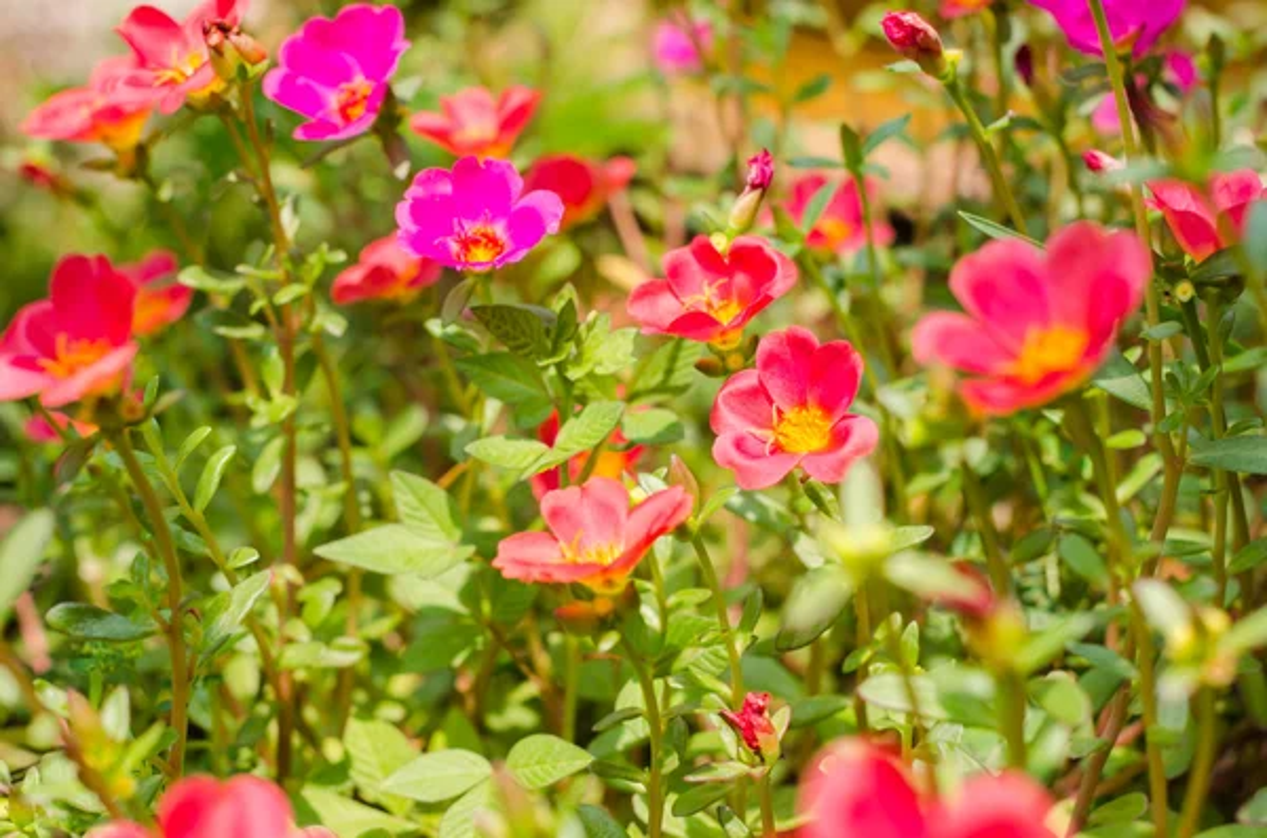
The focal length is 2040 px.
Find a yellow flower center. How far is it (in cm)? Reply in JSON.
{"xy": [1048, 353], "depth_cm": 25.4}
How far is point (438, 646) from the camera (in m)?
0.373
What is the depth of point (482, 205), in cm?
33.4
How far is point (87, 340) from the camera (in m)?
0.324
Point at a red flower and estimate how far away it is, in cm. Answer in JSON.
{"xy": [592, 535], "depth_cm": 30.0}
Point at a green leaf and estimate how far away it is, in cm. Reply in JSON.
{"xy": [395, 551], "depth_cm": 35.2}
